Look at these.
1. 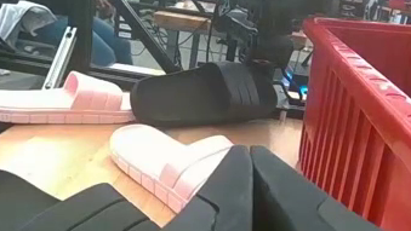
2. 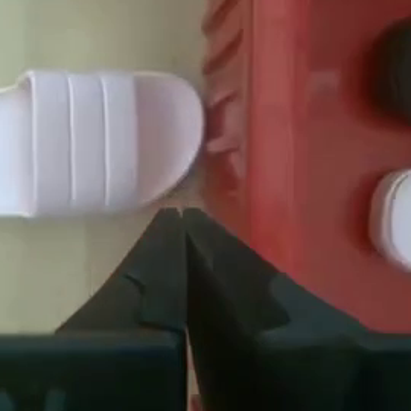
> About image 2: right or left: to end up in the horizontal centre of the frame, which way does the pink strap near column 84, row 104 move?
right
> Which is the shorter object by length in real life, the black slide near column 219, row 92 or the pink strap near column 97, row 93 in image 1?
pink strap
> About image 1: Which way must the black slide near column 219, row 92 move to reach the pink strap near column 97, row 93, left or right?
left
